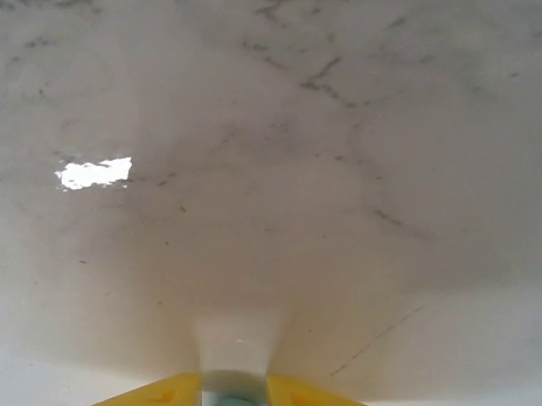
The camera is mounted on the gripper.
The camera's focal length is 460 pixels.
Measured from the camera, the point at (466, 204) is 3 inches away.
Taking depth into account, the point at (466, 204) and the point at (258, 181) are 1 inch apart.
From the lens, the point at (530, 394) is about 4 inches away.
Along the camera's viewing axis, the point at (103, 313) is 3 inches out.
